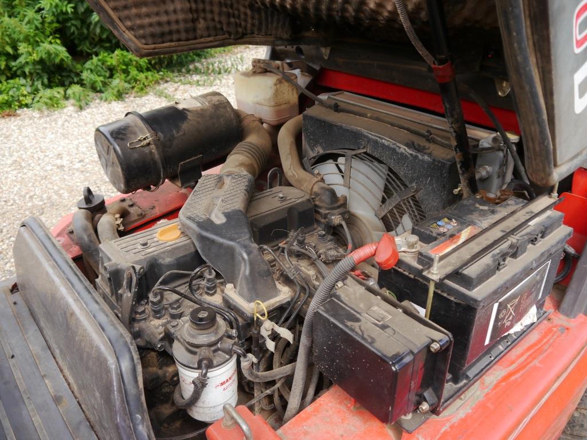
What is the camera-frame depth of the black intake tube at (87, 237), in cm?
110.3
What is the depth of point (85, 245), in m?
1.065
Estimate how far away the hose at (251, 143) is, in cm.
125.9
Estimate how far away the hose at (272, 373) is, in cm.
71.1
